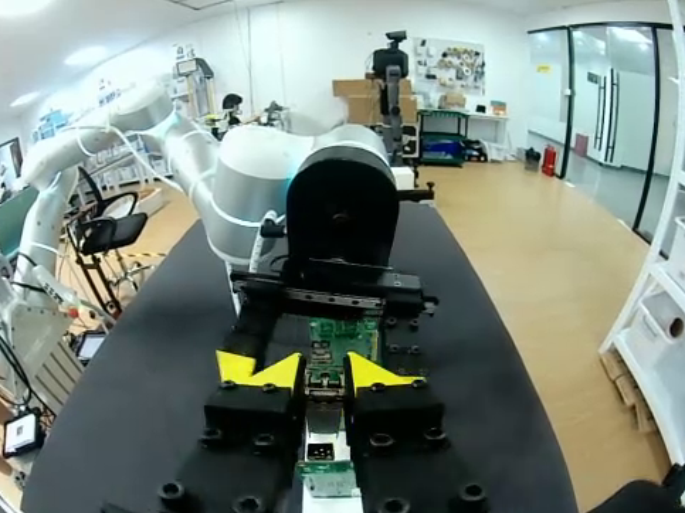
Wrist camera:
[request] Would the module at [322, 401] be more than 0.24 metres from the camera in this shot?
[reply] no
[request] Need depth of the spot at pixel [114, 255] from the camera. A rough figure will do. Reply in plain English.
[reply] That's 2.1 metres.
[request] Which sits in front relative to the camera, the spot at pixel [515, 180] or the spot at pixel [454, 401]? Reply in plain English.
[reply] The spot at pixel [454, 401], by the look of it.
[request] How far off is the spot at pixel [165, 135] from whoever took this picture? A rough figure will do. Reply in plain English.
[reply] 0.4 metres or so.
